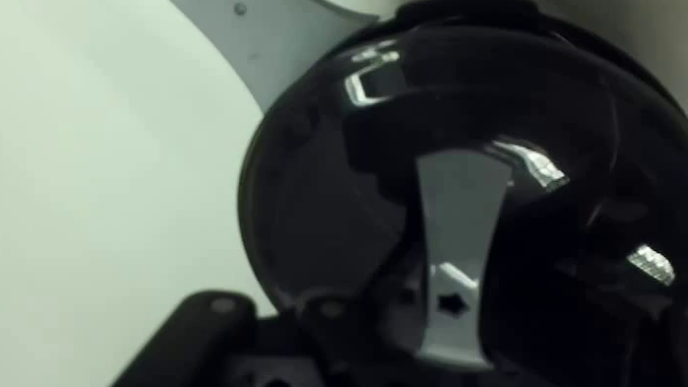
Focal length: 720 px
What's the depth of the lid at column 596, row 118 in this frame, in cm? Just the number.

15.1

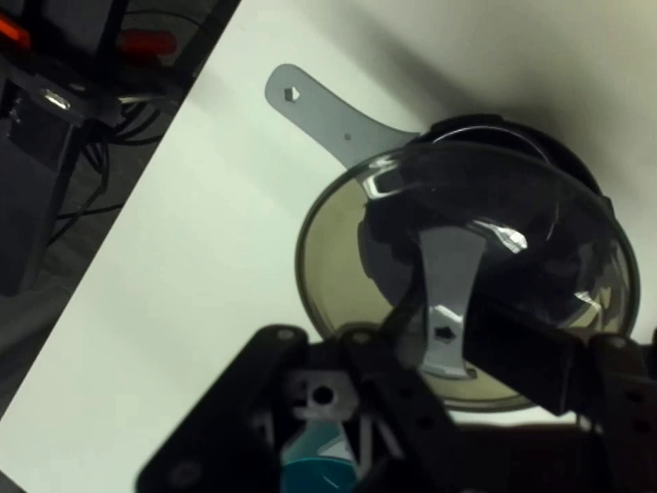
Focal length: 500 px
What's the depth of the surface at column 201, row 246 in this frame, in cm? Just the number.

39.1

